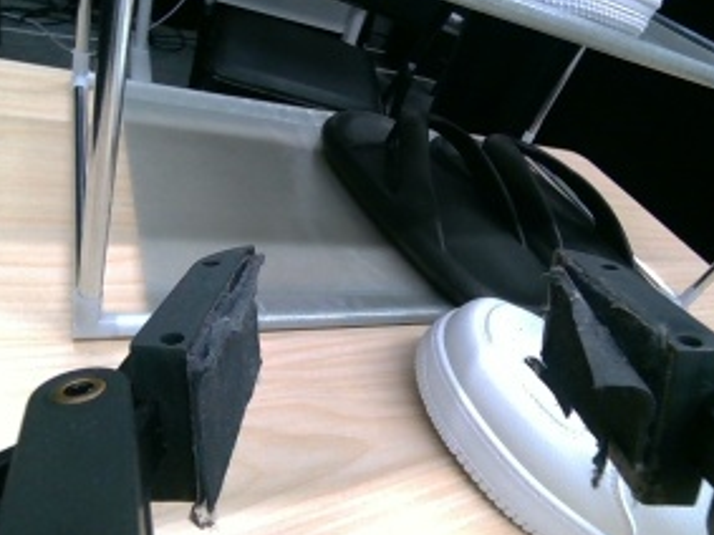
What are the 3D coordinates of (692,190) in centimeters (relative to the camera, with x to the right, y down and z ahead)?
(69.4, -15.9, 112.2)

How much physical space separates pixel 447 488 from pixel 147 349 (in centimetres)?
22.5

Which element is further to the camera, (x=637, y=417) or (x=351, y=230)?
(x=351, y=230)

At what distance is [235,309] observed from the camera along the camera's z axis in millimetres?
88

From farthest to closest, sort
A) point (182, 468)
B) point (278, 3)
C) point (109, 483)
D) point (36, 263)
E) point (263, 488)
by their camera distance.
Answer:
point (278, 3) → point (36, 263) → point (263, 488) → point (182, 468) → point (109, 483)

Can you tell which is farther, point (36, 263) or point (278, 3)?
point (278, 3)

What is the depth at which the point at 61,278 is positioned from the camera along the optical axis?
0.277 metres

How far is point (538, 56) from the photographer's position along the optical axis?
1.523 meters

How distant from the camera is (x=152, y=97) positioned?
43.6cm

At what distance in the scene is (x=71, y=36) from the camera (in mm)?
1768

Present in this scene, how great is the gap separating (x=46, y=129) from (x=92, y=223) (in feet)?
0.648

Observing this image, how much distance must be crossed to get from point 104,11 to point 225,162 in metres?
0.236

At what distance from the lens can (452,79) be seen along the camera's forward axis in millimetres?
1816

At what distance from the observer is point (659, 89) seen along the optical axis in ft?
3.983

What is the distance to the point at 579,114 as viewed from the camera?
140.8 centimetres

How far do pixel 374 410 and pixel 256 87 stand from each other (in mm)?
931

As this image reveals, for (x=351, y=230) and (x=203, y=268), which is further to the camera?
(x=351, y=230)

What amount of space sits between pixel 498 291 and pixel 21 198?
0.946 ft

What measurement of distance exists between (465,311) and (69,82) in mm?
353

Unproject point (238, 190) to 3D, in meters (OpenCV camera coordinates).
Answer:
(-0.083, -0.054, 0.381)

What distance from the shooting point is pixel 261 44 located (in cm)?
122.0

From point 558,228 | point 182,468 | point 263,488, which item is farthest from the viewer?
point 558,228

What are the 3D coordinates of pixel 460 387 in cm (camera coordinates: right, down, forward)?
(4.9, 5.7, 26.1)
